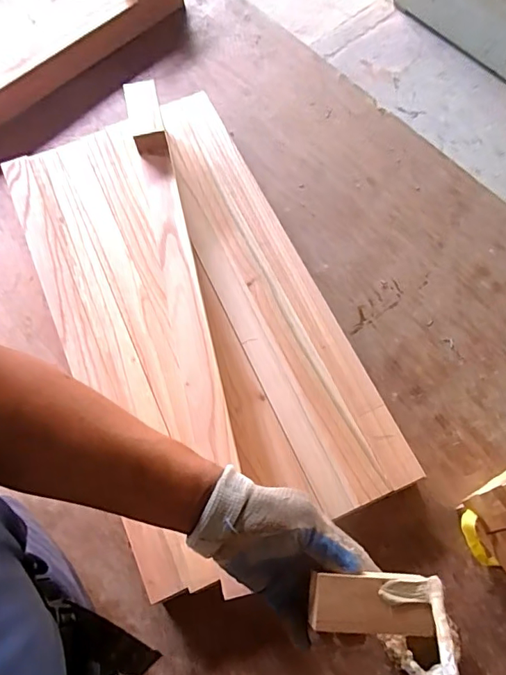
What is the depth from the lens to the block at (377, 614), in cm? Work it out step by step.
Edges: (309, 606), (431, 611)
Physical size across the view ≈ 10.1 cm
Size in the image = √((431 − 309)² + (611 − 606)²) = 122 px
Focal length ≈ 490 px
Distance = focal length × physical size / size in the image = 490 × 10.1 / 122 = 40.6 cm
